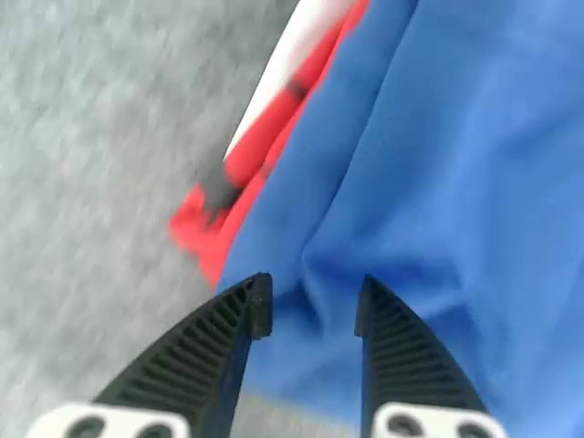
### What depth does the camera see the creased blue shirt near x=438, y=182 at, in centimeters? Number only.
12.5

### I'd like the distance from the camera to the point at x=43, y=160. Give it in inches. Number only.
6.6

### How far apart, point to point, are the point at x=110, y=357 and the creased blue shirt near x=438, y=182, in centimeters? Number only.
17.1

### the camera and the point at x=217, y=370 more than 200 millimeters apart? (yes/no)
No

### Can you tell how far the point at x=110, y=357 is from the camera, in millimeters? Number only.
199

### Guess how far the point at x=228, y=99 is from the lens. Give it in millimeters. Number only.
162

